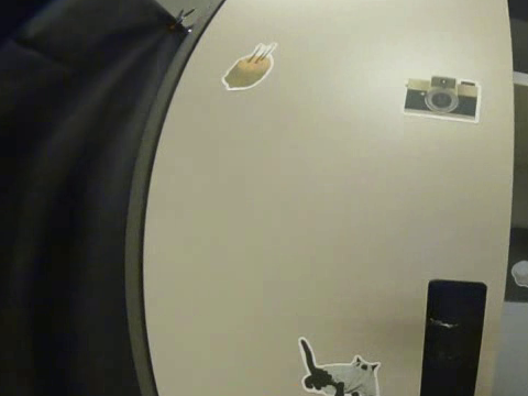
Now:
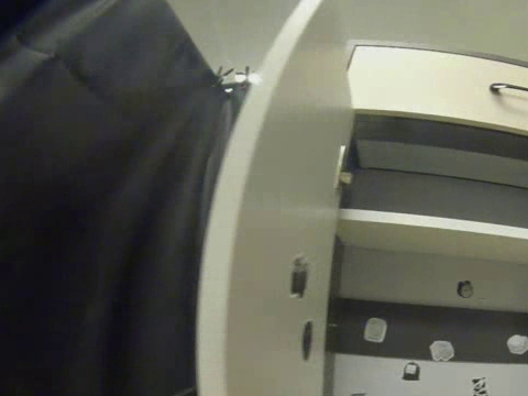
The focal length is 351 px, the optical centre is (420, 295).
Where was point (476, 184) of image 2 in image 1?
hidden
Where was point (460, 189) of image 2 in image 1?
hidden
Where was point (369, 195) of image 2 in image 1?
hidden
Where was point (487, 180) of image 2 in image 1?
hidden
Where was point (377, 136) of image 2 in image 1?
hidden
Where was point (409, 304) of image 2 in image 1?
hidden
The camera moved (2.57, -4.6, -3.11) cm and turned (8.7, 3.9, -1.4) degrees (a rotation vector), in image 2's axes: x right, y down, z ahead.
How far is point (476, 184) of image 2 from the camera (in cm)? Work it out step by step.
Match in image 1: hidden, so can't triangulate
Depth ≈ 62.6 cm
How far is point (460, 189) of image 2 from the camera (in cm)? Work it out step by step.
Match in image 1: hidden, so can't triangulate
Depth ≈ 62.4 cm
